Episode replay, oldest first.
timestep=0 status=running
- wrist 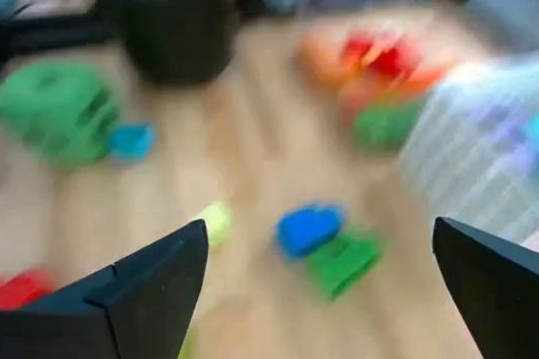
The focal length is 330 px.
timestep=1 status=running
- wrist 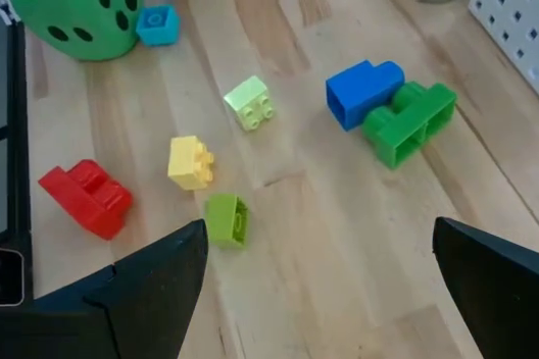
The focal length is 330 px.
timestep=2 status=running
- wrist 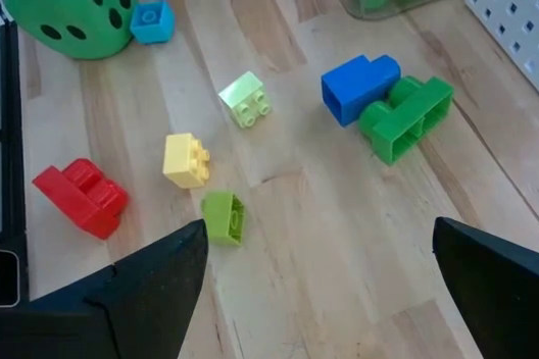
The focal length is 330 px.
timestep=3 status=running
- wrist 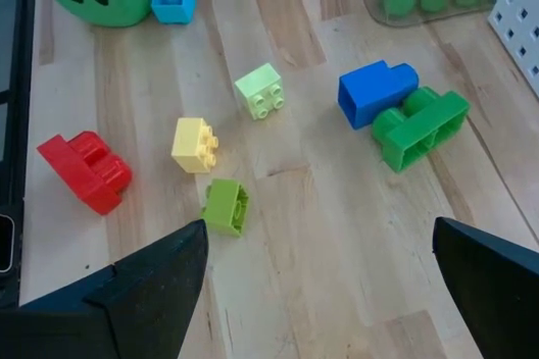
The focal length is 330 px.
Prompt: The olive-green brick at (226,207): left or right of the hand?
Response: Easy: left.

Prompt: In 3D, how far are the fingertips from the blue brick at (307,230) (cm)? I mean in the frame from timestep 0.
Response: Estimated at 18.8 centimetres.

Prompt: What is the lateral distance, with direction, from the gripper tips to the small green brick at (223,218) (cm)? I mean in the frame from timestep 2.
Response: 6.1 centimetres to the left or so.

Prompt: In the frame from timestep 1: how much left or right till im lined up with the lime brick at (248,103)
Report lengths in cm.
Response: 4.9 centimetres to the left, approximately.

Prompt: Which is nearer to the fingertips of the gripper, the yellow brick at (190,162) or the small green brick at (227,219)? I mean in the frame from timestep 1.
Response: That's the small green brick.

